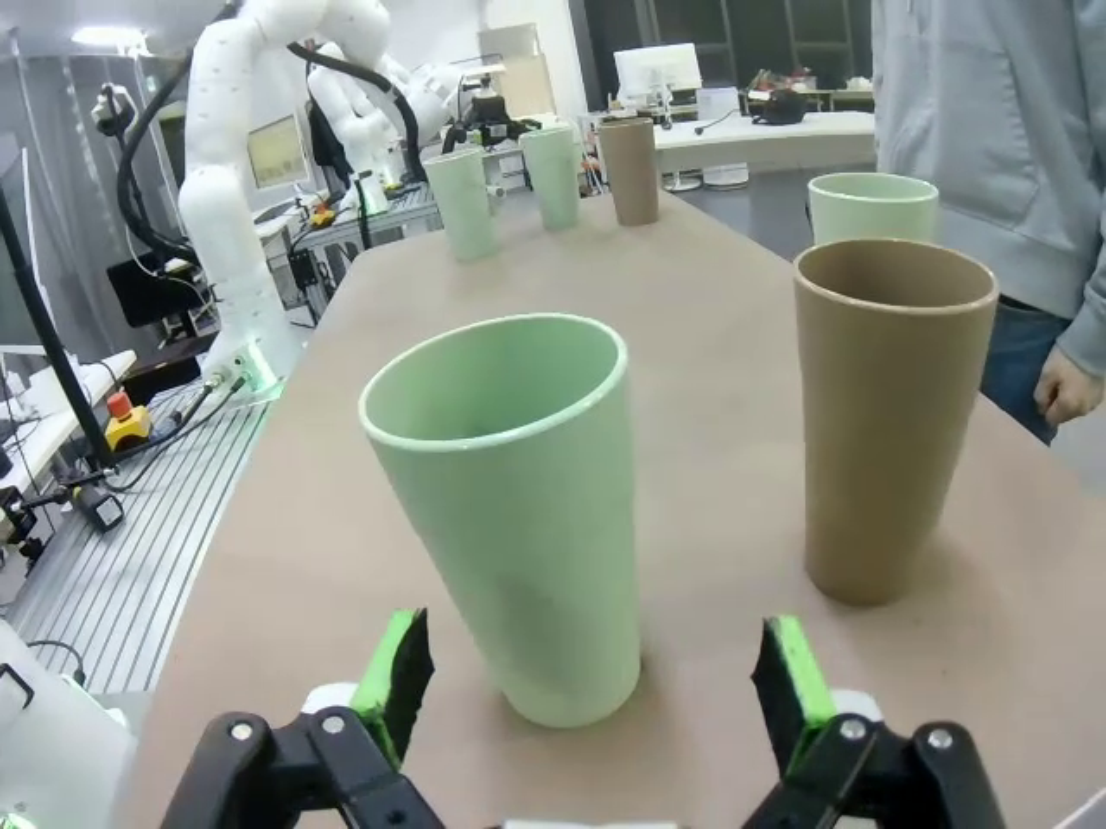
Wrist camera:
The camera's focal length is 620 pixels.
**Across, is the mint cup at <510, 508> bigger than 20 centimeters? Yes or no?**
No

**Compute the norm of the vector from the brown cup at <890, 434> to the mint cup at <510, 508>.**
14.9 centimeters

**Guess how far the mint cup at <510, 508> is from the lens.**
17.5 centimeters

